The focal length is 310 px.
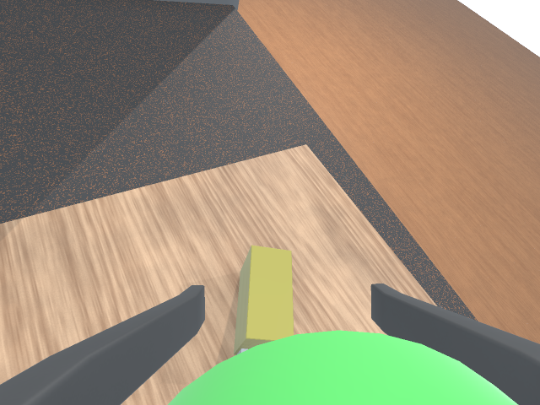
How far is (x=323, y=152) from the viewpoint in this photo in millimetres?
421

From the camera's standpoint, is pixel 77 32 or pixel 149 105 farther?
pixel 77 32

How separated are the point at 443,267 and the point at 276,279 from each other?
1.333m

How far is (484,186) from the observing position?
1.754 meters

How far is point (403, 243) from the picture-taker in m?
0.361

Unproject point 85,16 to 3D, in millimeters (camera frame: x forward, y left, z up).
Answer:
(468, 277, 279)

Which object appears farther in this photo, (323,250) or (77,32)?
(77,32)

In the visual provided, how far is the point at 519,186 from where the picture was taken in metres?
1.843

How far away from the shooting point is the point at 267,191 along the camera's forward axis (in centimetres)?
35.3

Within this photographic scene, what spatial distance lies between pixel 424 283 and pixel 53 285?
34.7 cm

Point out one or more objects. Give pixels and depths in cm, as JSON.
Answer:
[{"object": "block", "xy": [264, 298], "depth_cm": 22.5}]

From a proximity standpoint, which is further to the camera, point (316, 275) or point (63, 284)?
point (316, 275)

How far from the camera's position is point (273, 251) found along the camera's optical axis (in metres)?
0.249

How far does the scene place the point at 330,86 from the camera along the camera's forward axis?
1975 mm

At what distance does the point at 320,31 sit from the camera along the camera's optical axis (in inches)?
95.44

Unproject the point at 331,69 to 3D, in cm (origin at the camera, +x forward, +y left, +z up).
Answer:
(210.8, -41.3, 89.8)

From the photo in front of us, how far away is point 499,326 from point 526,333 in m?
0.118

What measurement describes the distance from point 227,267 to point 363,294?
0.445 feet
